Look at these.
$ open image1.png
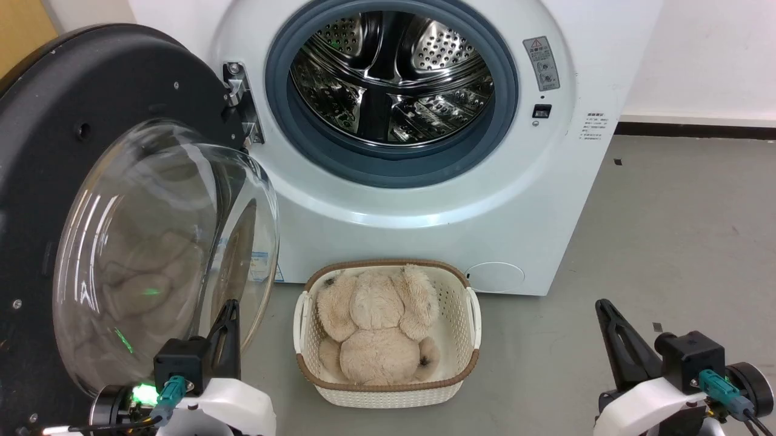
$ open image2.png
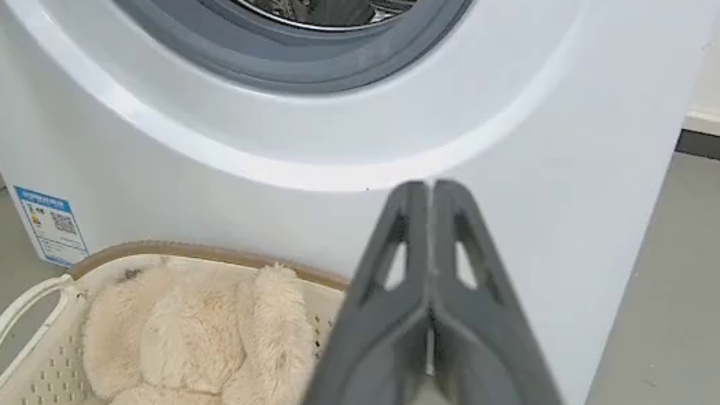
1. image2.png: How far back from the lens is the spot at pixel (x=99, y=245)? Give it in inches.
About 28.2 inches
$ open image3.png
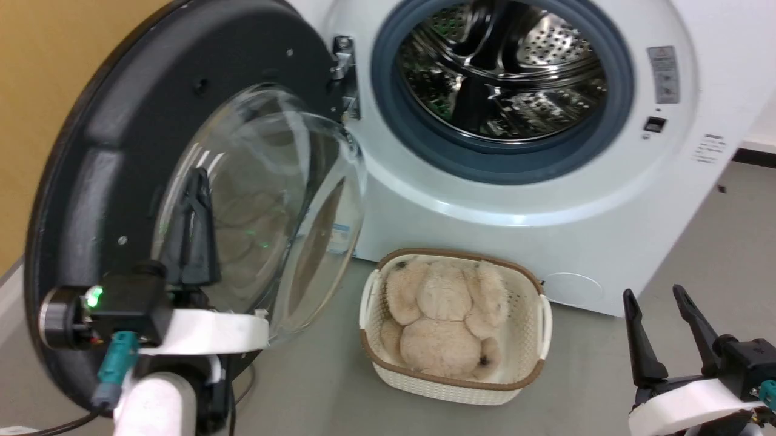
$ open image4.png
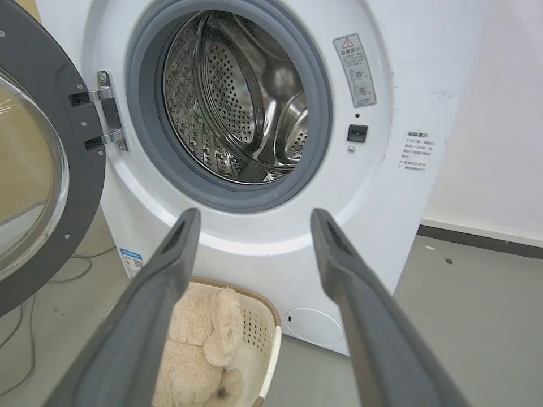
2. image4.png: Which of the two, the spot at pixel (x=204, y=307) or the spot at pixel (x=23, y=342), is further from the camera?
The spot at pixel (x=23, y=342)
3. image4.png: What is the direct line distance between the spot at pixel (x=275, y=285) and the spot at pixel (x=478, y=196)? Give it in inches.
About 26.2 inches
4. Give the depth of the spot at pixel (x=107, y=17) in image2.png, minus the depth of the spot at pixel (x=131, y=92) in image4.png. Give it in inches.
4.4 inches
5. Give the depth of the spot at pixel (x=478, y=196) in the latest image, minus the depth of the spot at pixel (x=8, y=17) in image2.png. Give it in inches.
10.0 inches
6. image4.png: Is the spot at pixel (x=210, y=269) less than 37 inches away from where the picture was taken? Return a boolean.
True
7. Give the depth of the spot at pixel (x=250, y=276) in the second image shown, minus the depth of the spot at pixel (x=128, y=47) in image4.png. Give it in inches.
7.5 inches
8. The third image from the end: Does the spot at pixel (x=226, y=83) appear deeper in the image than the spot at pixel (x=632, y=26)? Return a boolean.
True
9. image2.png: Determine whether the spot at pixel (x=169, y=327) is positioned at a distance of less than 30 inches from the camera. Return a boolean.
True
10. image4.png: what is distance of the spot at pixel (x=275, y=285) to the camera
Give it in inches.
About 20.6 inches
